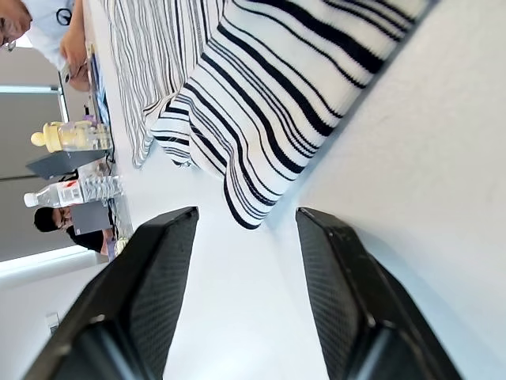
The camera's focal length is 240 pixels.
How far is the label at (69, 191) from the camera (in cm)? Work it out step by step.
True span ≈ 6.1 cm
Opposite edges: (67, 181), (72, 203)
Span in the image = √((72 - 67)² + (203 - 181)²) = 23 px
Depth = focal length × true span / span in the image = 240 × 6.1 / 23 = 63.7 cm
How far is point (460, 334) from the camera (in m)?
0.071
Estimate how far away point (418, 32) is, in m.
0.067
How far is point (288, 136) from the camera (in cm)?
9.2
